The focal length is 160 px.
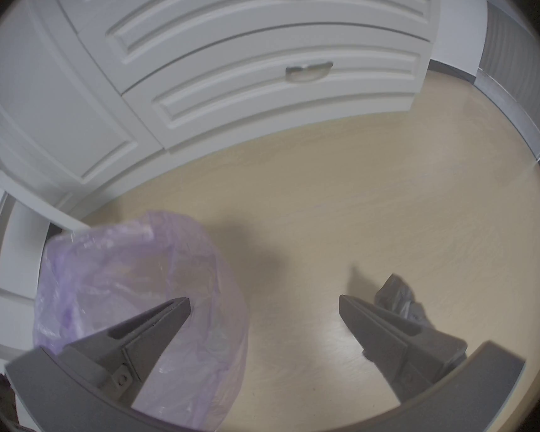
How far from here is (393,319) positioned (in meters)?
0.055

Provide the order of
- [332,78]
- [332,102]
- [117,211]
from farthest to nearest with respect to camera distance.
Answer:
[117,211]
[332,102]
[332,78]

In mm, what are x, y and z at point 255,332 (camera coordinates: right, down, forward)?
(-22, 196, 237)

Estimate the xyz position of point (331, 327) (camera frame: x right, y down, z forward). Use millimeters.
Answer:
(101, 178, 220)

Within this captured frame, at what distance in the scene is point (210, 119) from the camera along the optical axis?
336mm

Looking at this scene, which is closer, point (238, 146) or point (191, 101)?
point (191, 101)

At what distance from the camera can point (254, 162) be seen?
396 millimetres

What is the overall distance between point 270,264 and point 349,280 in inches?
5.51

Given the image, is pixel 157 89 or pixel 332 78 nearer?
pixel 157 89

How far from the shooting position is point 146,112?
266mm

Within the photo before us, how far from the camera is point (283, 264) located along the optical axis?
28.1 centimetres

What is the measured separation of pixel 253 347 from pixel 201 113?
1.590ft

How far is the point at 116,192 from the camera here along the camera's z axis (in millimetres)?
442

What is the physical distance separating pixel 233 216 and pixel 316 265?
0.629 ft

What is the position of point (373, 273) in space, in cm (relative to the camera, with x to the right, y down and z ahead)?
(18.0, 9.8, 24.5)

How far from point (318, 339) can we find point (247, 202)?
292mm

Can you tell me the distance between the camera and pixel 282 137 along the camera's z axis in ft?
1.379

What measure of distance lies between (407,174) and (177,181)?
60.2 centimetres

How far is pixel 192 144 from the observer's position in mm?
393

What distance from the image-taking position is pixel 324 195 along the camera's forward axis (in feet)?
1.065

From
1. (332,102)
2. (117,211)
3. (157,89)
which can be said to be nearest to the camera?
(157,89)

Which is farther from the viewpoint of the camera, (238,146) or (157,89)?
(238,146)

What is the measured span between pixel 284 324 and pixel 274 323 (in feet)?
0.055
